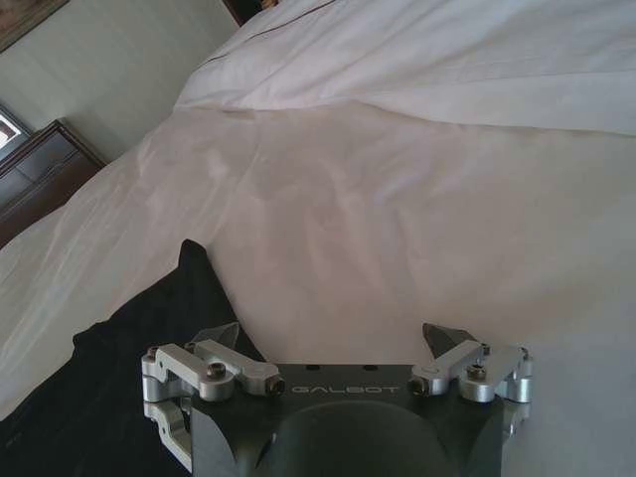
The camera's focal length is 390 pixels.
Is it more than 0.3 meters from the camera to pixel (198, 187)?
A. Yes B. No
A

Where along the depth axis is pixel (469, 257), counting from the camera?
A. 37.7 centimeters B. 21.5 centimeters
B

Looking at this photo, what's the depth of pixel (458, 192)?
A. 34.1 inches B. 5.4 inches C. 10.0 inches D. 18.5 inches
C

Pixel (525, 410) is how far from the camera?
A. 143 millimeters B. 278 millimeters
A

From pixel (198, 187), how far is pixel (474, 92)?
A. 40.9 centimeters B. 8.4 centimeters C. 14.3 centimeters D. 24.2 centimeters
A

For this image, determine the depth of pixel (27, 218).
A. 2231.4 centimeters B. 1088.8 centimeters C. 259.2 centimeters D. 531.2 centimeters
C

